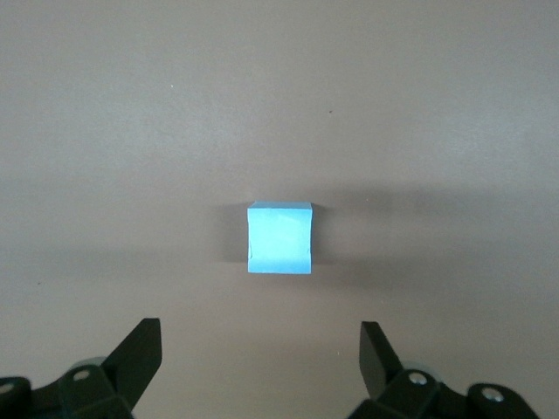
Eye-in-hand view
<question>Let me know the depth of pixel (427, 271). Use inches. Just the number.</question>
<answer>15</answer>
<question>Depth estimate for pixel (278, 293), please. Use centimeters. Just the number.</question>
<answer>38</answer>
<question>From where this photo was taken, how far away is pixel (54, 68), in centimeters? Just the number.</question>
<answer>35</answer>
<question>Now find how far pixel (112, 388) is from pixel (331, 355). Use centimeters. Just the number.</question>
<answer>33</answer>
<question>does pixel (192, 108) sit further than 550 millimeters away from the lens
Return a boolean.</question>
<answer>False</answer>
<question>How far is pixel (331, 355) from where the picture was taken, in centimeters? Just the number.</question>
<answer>39</answer>
